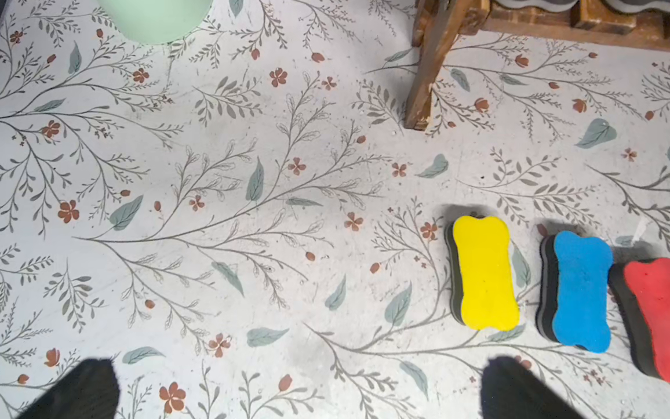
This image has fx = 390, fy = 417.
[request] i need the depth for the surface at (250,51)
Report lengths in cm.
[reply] 33.6 centimeters or so.
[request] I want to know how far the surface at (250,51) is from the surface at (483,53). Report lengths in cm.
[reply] That's roughly 20.5 centimeters.
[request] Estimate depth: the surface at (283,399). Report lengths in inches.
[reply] Estimated at 11.5 inches.
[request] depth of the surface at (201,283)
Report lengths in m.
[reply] That's 0.303 meters.
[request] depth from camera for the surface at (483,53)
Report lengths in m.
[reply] I'd say 0.341 meters.
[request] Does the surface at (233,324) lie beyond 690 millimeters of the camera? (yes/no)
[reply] no
